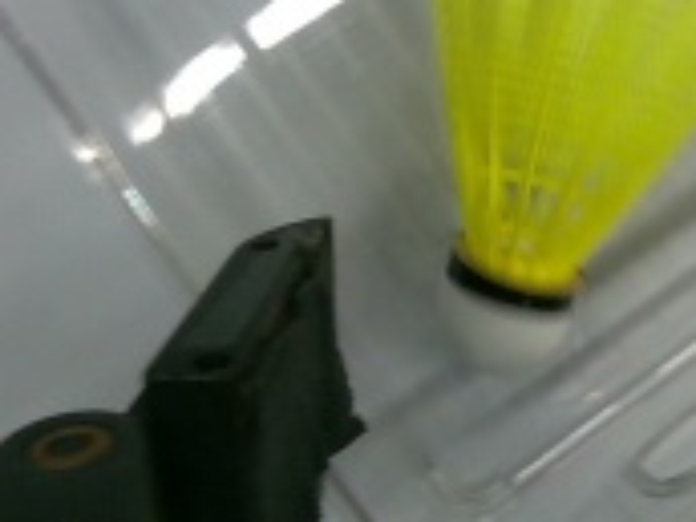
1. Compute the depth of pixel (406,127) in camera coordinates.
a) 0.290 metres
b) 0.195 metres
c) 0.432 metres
b)
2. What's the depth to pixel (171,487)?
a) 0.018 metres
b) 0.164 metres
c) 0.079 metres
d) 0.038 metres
c)
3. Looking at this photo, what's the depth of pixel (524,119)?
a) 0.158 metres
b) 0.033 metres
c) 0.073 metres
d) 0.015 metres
a)
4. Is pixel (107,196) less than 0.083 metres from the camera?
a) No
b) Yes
a)
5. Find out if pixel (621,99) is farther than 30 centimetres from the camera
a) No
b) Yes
a)
